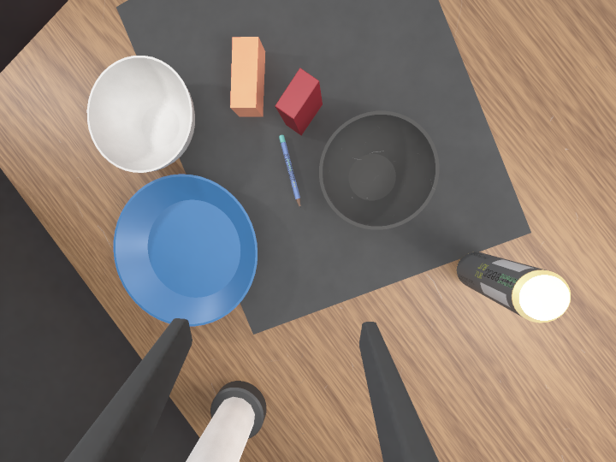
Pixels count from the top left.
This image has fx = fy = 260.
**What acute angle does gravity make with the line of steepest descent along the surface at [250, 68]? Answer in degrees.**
90°

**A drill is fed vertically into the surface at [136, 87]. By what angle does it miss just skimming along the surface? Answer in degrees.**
46°

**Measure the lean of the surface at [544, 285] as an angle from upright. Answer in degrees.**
90°

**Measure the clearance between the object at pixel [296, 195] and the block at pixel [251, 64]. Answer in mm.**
41 millimetres

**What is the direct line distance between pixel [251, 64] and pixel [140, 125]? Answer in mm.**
211 millimetres

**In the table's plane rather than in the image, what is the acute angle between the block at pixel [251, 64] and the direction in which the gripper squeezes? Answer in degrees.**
89°

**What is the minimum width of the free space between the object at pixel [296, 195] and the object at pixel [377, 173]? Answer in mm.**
54 millimetres

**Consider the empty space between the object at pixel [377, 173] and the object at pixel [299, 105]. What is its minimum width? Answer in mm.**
50 millimetres

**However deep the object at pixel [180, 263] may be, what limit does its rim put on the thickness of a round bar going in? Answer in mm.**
229 millimetres

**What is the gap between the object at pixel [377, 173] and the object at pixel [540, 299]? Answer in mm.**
101 millimetres

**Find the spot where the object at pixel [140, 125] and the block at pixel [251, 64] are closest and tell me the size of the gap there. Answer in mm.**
52 millimetres

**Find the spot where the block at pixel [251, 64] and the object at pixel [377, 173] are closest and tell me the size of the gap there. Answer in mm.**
120 millimetres

